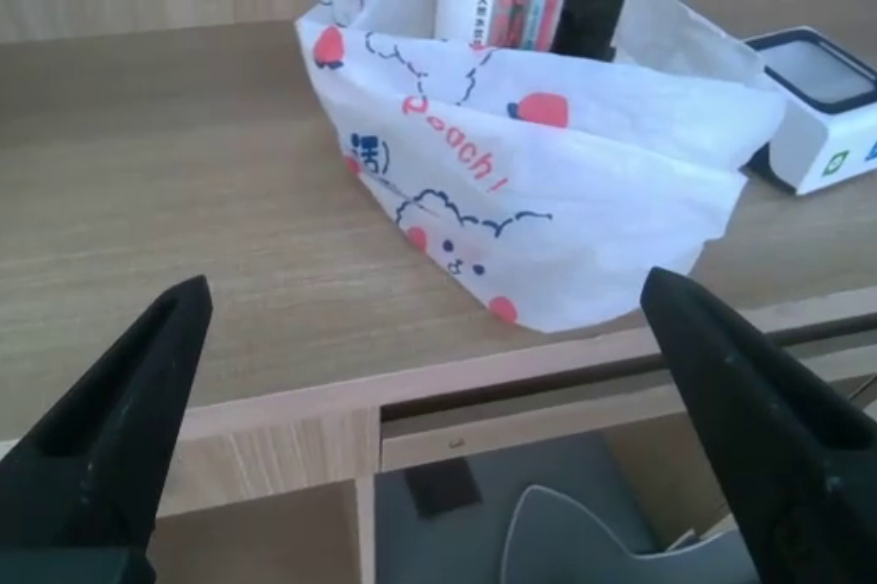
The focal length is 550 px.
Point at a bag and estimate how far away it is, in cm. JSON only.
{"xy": [547, 163], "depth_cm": 26.8}
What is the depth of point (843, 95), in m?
0.36
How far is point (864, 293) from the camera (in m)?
0.34
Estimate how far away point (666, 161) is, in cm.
25.9
